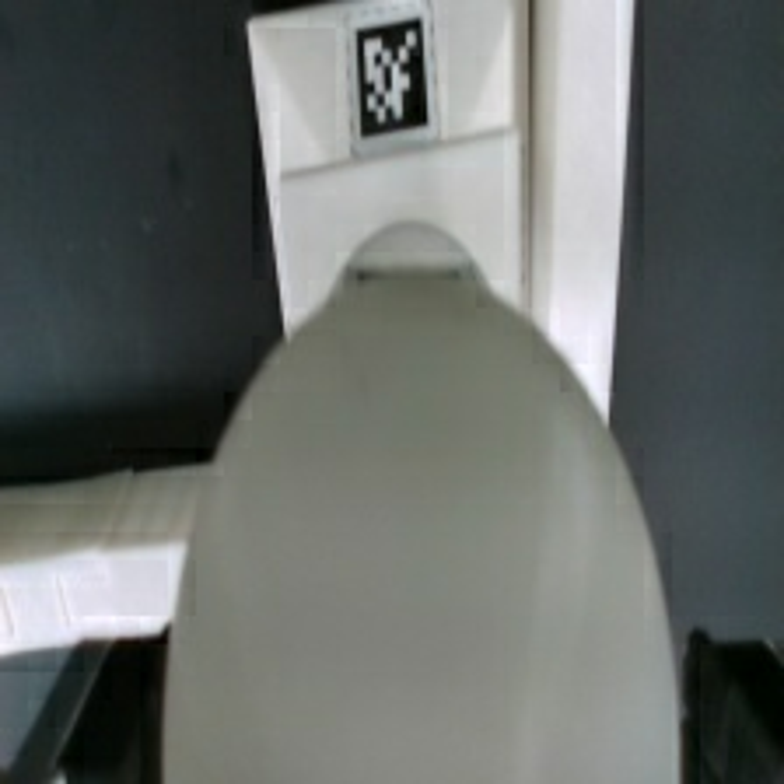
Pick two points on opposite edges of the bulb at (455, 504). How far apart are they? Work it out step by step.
Physical size ≈ 5.4 cm
Edge pixels: (201, 504), (638, 504)
Apparent size = 638 - 201 = 437 px
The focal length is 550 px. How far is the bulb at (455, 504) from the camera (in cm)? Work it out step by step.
Distance = focal length * physical size / apparent size = 550 * 5.4 / 437 = 6.8 cm
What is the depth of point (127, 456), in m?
0.21
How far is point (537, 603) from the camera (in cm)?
6.4
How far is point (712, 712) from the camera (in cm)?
8.8
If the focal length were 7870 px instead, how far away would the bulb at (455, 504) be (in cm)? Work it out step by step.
Distance = focal length * physical size / apparent size = 7870 * 5.4 / 437 = 97.2 cm
